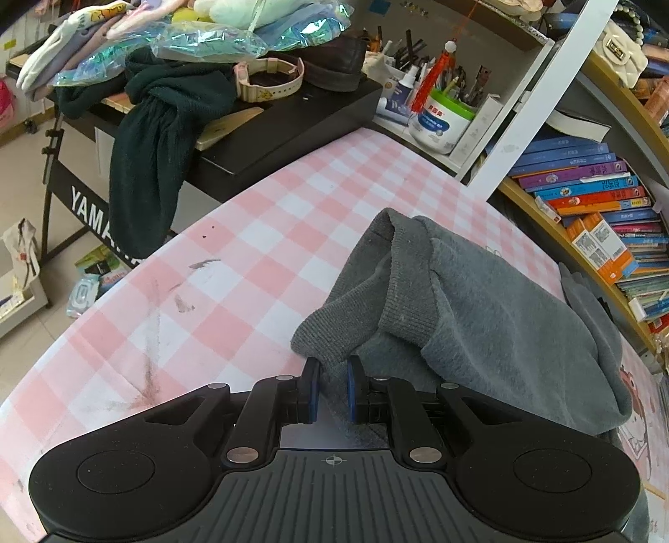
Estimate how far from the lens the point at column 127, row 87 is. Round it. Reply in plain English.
Looking through the camera, the point at column 127, row 87 is about 21 centimetres away.

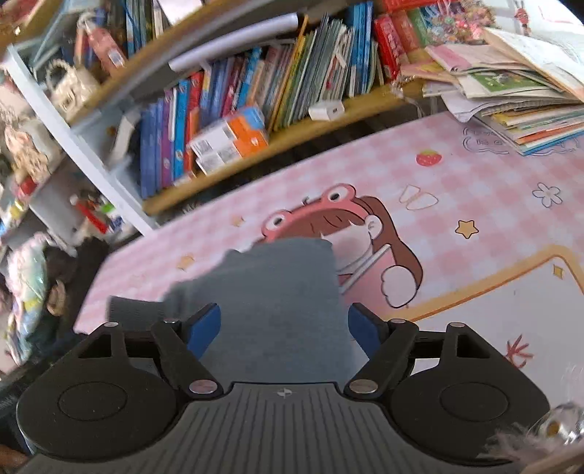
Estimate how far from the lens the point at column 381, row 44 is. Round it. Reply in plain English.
Looking through the camera, the point at column 381, row 44 is about 39 centimetres away.

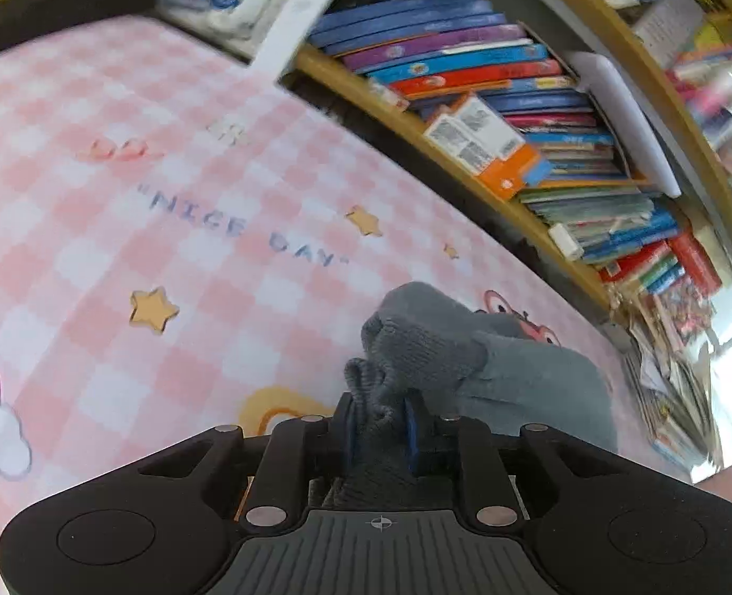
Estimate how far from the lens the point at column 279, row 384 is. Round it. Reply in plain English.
Looking through the camera, the point at column 279, row 384 is about 20 centimetres away.

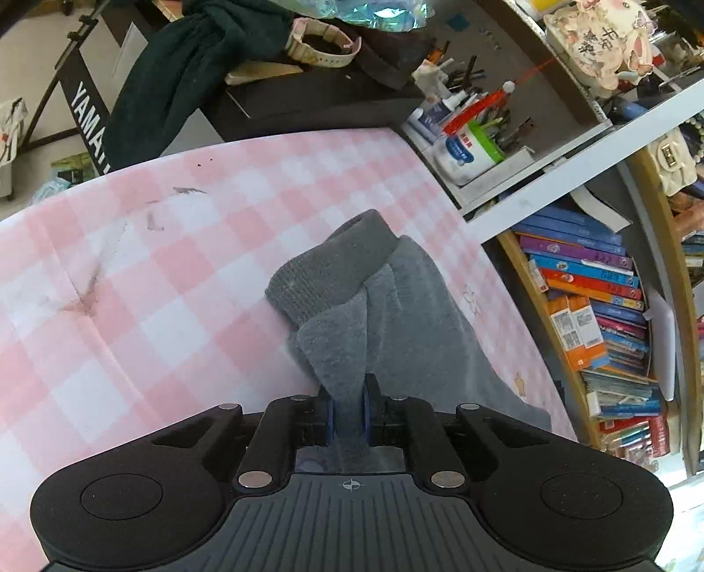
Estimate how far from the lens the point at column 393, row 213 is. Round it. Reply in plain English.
Looking through the camera, the point at column 393, row 213 is about 33 centimetres away.

